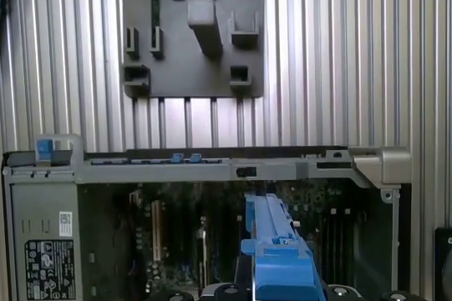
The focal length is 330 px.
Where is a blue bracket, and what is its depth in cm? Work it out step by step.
Position in the image: (286, 276)
Endpoints: (255, 281), (315, 271)
Apparent size = √((315 - 255)² + (281 - 271)²) = 61 px
True size ≈ 2.1 cm
Distance = focal length · true size / apparent size = 330 · 2.1 / 61 = 11.4 cm
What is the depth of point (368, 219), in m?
0.437
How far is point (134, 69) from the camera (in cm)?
46.0
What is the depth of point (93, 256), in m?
0.370
